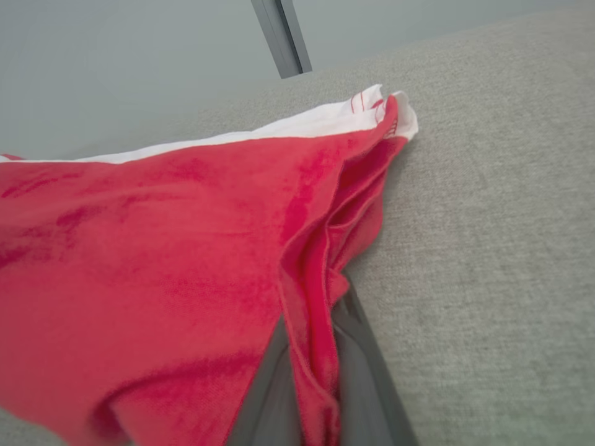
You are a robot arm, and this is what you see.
| measured depth of the surface at x=67, y=212 | 164 millimetres. |
| the surface at x=418, y=192 z distance from camera | 122 millimetres. |
| the surface at x=67, y=212 to the red cloth at x=168, y=247 straight line | 72 millimetres. |
| far object the surface at x=392, y=321 vs the red cloth at x=168, y=247 | The red cloth at x=168, y=247. |
| the surface at x=392, y=321 → the surface at x=21, y=111 length | 965 millimetres. |
| real distance the surface at x=527, y=61 to the surface at x=418, y=192 | 128 millimetres. |
